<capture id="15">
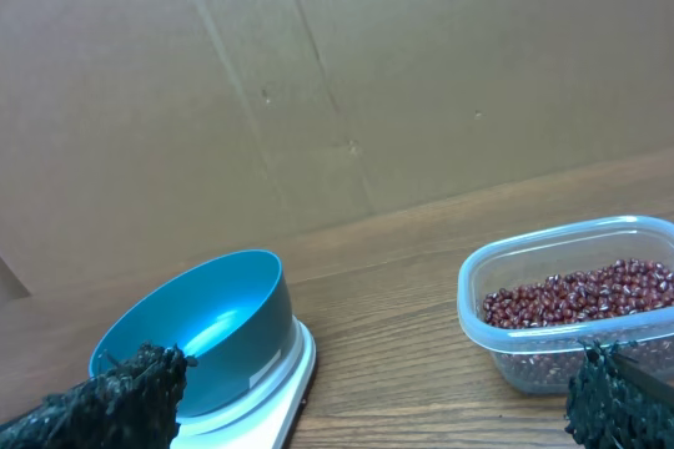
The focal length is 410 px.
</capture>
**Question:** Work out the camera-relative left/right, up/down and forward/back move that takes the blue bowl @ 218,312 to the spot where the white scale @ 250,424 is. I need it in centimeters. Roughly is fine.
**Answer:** 7 cm to the right, then 6 cm down, then 11 cm back.

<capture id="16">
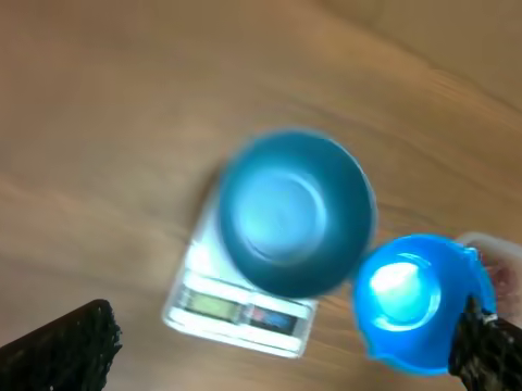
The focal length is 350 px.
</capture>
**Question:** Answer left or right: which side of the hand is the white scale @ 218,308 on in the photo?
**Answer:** Left.

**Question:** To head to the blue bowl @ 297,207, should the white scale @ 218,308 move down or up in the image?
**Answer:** Up.

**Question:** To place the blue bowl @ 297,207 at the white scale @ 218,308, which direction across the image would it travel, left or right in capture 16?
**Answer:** Left.

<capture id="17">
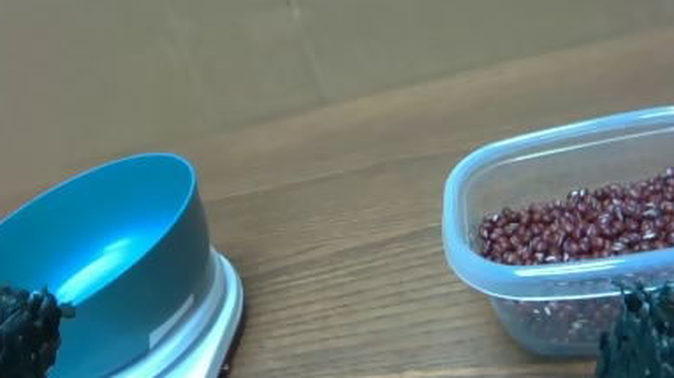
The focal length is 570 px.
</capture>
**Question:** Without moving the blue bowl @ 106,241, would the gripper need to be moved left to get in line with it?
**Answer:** Yes.

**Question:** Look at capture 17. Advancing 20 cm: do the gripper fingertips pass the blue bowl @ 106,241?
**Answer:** No.

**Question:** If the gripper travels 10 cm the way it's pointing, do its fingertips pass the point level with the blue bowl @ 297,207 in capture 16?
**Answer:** No.

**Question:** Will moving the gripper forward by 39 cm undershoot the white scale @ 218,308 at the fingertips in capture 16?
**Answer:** No.

